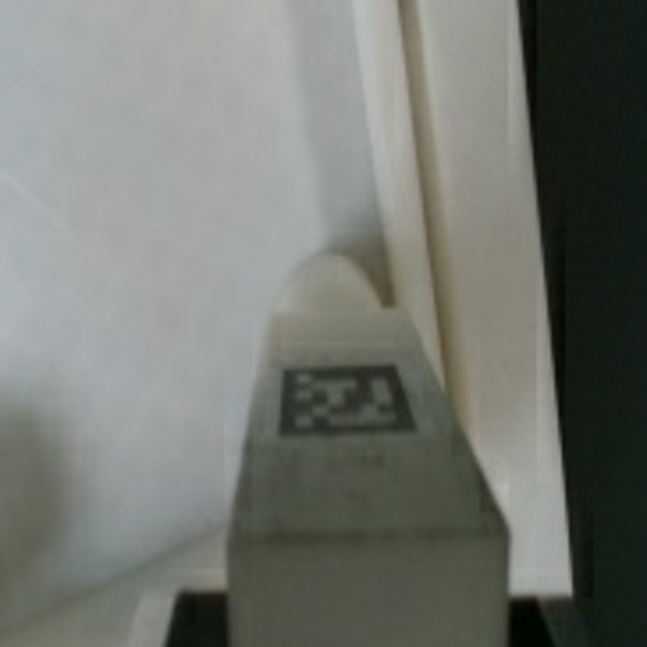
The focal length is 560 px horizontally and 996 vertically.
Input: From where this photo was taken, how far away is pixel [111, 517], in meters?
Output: 0.155 meters
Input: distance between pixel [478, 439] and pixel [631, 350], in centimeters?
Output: 5.9 centimeters
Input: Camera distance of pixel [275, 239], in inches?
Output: 5.8 inches
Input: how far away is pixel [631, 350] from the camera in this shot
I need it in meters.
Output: 0.162 meters
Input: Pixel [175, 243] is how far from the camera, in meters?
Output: 0.146 meters
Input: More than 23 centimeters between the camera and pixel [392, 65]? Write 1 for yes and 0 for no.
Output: 0
